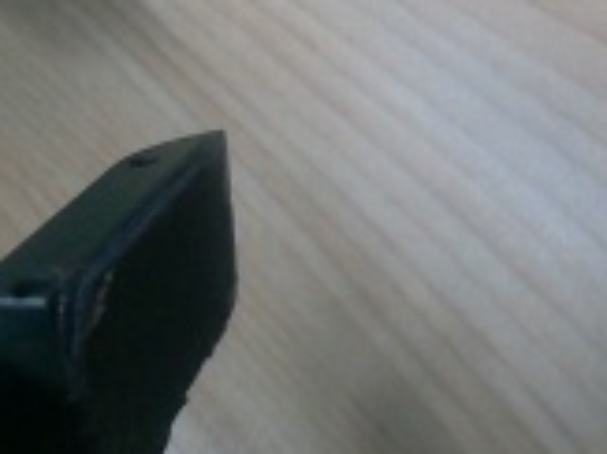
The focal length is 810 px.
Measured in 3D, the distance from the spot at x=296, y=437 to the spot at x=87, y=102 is 0.08 meters.
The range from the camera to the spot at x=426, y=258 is 0.14 meters.
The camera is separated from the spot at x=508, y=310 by 0.13 meters.
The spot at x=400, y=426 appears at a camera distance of 0.12 meters.
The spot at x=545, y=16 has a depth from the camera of 0.15 meters.
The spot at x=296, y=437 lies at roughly 0.13 meters from the camera.
